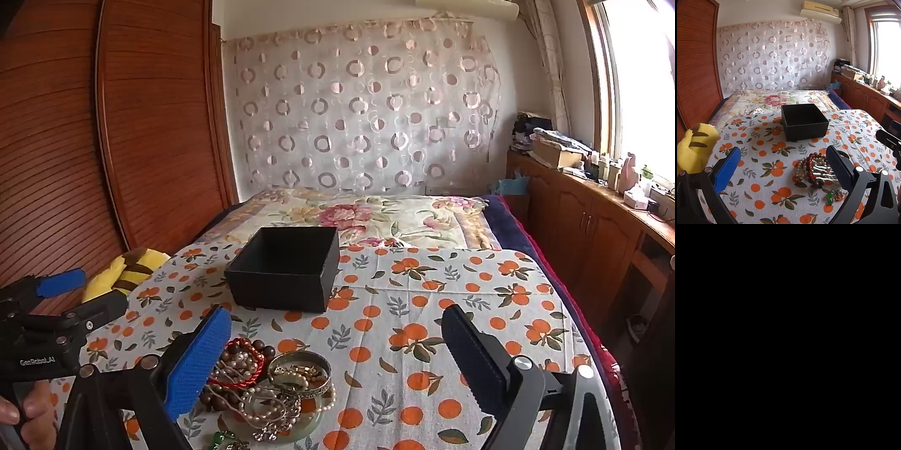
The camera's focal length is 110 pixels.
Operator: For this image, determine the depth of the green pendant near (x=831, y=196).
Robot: 15.3 cm
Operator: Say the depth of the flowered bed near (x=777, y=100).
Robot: 123.5 cm
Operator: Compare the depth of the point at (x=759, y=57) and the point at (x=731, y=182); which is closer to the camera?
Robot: The point at (x=731, y=182)
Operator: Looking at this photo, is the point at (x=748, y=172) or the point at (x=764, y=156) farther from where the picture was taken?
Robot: The point at (x=764, y=156)
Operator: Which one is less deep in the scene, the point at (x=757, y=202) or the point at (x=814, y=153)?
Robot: The point at (x=757, y=202)
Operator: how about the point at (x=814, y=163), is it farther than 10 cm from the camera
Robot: Yes
